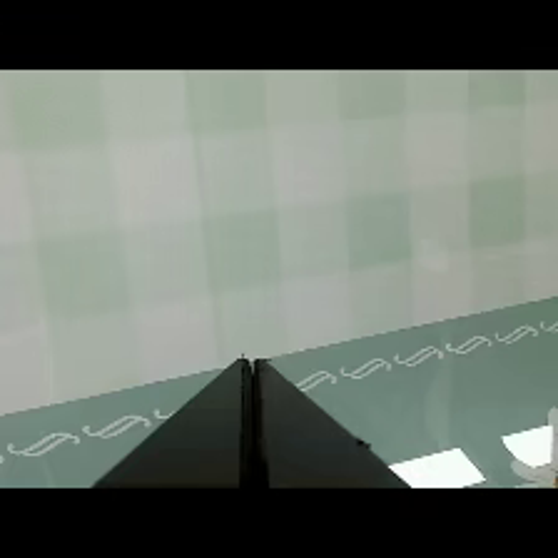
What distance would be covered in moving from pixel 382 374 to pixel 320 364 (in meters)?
0.040

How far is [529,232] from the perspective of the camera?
0.360 m

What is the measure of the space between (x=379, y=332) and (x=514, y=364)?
0.100 meters

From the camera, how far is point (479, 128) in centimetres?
33.8

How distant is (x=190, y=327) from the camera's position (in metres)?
0.303

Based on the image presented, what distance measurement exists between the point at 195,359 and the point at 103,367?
0.046 m

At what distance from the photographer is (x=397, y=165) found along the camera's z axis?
0.325 m

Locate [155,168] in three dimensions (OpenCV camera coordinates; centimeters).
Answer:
(-5.0, -5.8, 28.5)

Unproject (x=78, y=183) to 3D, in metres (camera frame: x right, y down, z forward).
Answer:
(-0.084, -0.049, 0.275)

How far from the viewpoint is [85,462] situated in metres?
0.296

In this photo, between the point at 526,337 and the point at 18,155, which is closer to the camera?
the point at 18,155

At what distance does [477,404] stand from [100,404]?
0.739ft

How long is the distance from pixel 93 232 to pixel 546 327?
280 mm

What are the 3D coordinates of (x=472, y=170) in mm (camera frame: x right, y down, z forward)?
(120, -67, 340)

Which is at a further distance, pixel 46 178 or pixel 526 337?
pixel 526 337

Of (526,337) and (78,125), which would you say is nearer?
(78,125)

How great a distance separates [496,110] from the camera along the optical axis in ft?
1.113

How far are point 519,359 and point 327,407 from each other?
0.132 m

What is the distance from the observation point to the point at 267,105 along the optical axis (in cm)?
29.8

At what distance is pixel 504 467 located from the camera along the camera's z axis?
38.5 cm

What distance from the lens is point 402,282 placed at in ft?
1.108
